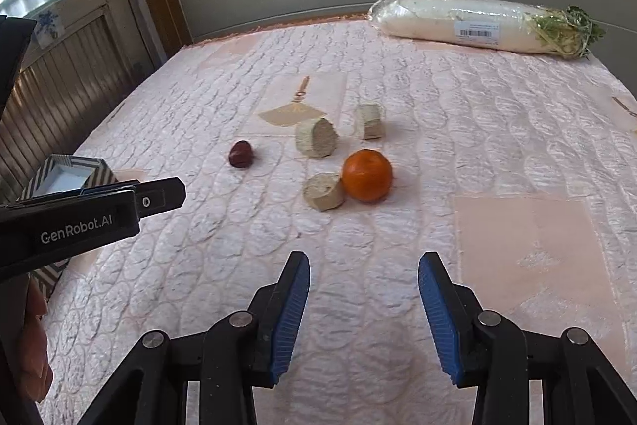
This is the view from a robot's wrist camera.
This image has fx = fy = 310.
From the viewpoint of this photo, the plastic-wrapped white radish is 34 cm away.
The width across the orange works out to 3 cm.
Relative to the camera, the orange sits at a depth of 19 cm.
